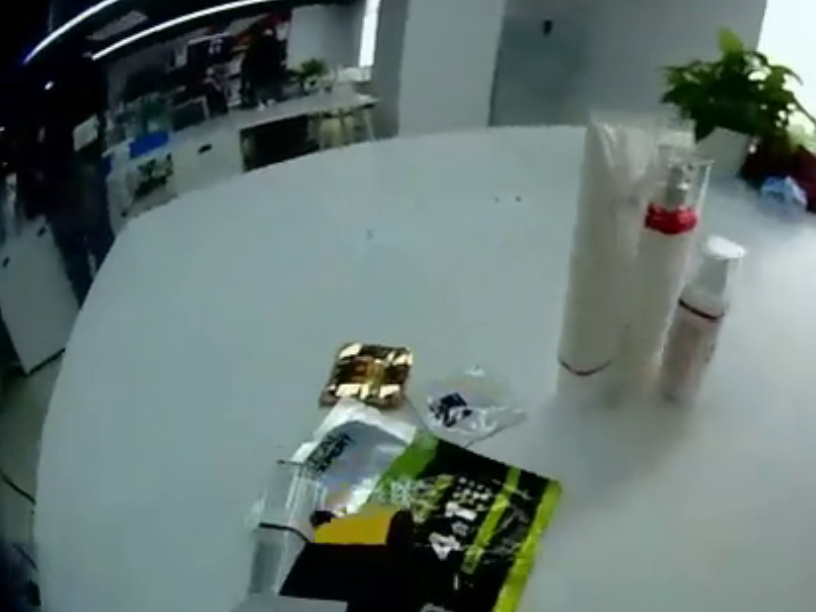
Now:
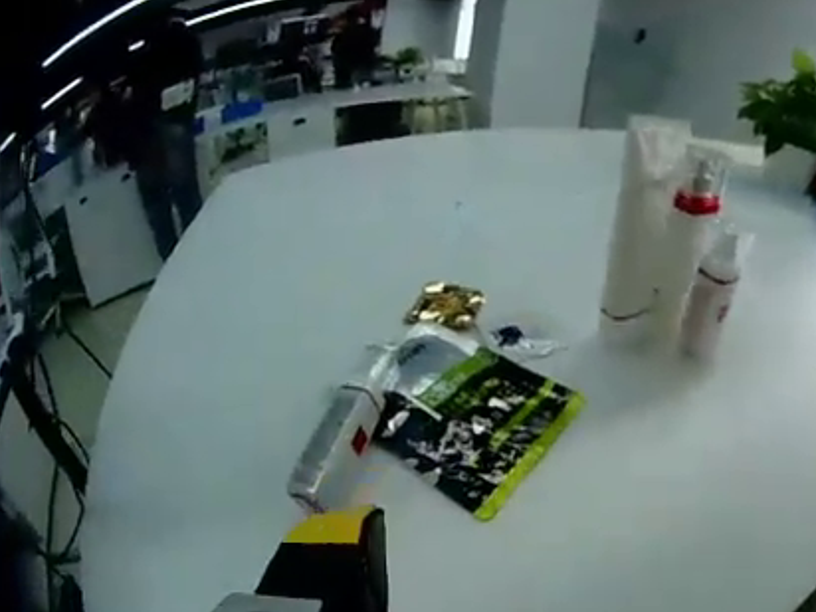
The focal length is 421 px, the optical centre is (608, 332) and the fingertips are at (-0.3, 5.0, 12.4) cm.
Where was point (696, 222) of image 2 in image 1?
[671, 243]
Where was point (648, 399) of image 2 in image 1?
[632, 470]
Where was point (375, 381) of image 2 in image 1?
[298, 508]
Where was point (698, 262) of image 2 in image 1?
[677, 292]
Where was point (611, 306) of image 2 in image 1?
[572, 357]
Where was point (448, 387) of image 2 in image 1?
[390, 495]
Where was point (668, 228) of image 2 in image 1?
[639, 253]
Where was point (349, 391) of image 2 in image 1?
[271, 531]
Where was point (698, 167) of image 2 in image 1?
[670, 174]
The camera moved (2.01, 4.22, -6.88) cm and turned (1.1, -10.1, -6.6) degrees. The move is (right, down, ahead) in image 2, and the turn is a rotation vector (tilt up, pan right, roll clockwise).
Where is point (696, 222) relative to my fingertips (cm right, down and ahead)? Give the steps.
Match in image 1: (671, 243)
Lens distortion: small
Without the rotation = (671, 243) rotated by (-1.1, 10.1, 6.6) degrees = (759, 260)
Parallax in x = 759 - 696 = 63 px
Pixels from centre = 759 - 608 = 151 px
Depth = (focal length * move right - pixels from centre * move ahead) / parallax = (421 * 2.01 - 151 * (-6.88)) / 63 = (846.21 - (-1038.88)) / 63 = 1885.09 / 63 = 29.9 cm
Right of the camera ≈ 6.5 cm
Down from the camera ≈ -8.2 cm
From the fingertips = (right, down, depth) - fingertips = (6.5, -8.2, 29.9) - (-0.3, 5.0, 12.4) = (6.8, -13.2, 17.5) cm
Would the fingertips close on that exact spot? no
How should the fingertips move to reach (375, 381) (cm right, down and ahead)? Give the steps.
Match in image 1: (298, 508)
Lens distortion: too large to triangulate
Depth by eye ≈ 23.9 cm
Right of the camera ≈ -15.0 cm
Down from the camera ≈ 3.1 cm
From the fingertips = (right, down, depth) - fingertips = (-15.0, 3.1, 23.9) - (-0.3, 5.0, 12.4) = (-14.7, -1.9, 11.5) cm
Would the fingertips close on that exact spot? no
